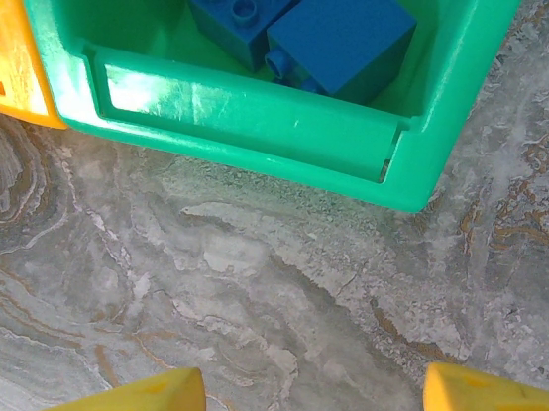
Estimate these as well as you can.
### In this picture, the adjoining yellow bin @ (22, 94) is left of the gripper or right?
left

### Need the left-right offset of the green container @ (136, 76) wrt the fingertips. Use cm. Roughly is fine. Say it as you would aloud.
left by five centimetres

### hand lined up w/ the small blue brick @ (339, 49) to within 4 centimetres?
no

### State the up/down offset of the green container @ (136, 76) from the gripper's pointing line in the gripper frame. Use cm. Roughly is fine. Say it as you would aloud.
up by seven centimetres

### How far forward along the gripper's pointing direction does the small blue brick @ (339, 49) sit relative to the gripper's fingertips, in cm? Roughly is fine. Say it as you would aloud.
seven centimetres

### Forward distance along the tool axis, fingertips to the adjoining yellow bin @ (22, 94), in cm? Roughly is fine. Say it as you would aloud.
six centimetres

